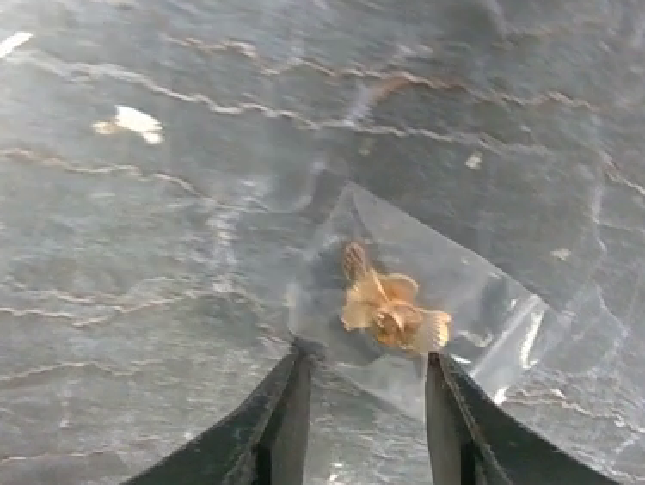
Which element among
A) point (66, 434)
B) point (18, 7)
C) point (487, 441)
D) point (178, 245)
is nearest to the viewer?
point (487, 441)

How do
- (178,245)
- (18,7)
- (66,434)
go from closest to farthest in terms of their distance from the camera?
(18,7) → (178,245) → (66,434)

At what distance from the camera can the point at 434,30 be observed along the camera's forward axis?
120 mm

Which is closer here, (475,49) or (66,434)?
(475,49)

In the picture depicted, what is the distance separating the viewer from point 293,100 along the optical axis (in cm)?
12.4

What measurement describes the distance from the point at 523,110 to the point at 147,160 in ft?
0.233

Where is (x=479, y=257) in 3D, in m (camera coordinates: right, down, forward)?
(0.033, 0.003, 0.141)

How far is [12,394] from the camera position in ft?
0.493

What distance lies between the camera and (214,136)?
0.414 ft

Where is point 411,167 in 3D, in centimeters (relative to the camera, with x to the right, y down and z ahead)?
(1.7, -1.4, 13.1)

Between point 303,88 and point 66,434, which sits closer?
point 303,88

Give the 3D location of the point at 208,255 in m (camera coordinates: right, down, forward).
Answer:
(-0.023, 0.003, 0.137)

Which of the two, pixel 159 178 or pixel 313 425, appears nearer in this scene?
pixel 159 178

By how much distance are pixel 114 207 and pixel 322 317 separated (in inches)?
1.88

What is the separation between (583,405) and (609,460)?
0.077 feet

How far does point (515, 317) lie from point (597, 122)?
0.151 ft

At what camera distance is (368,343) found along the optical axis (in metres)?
0.149

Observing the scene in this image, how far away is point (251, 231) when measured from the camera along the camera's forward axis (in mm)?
135

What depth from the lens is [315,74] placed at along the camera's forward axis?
122 mm

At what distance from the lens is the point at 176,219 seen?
0.133 metres

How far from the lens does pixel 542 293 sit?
146mm

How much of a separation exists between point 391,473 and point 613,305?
6.9 centimetres
